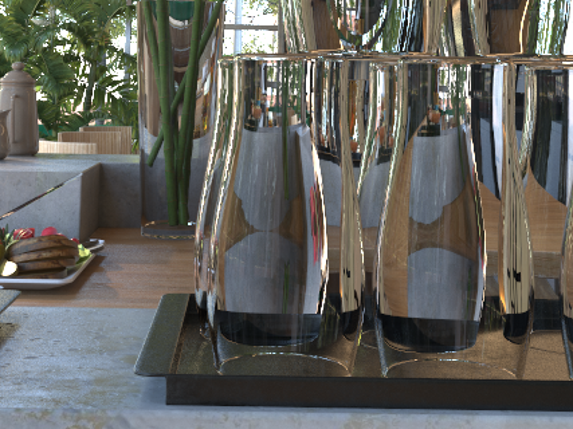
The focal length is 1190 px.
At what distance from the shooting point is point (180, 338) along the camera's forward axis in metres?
0.85

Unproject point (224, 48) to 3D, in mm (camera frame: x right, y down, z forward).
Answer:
(-785, -2091, 14991)

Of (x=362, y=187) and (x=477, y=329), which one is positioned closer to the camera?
(x=477, y=329)

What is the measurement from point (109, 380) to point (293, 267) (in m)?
0.14

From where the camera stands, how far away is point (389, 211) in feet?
2.55

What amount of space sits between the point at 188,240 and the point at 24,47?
8.41m

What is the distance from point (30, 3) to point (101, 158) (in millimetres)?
8538

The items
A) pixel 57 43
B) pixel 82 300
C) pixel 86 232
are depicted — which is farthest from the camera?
pixel 57 43

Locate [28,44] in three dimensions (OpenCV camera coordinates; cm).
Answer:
(-232, -152, 1060)

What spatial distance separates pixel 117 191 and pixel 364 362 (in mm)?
2036

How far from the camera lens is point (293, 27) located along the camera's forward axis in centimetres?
86

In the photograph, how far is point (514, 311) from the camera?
0.76m

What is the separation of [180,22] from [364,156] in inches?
66.8

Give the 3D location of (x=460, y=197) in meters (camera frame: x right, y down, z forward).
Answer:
(0.11, -0.01, 0.75)

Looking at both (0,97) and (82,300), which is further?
(0,97)

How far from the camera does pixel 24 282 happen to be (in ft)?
6.29

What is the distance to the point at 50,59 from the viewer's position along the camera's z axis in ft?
36.4

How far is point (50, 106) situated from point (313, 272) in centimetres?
1066

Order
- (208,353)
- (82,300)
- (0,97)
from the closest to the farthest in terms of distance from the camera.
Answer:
(208,353)
(82,300)
(0,97)

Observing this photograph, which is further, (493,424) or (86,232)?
(86,232)

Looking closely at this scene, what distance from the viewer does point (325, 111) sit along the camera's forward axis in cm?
77

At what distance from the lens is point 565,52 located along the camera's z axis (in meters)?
0.74

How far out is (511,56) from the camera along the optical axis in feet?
2.47
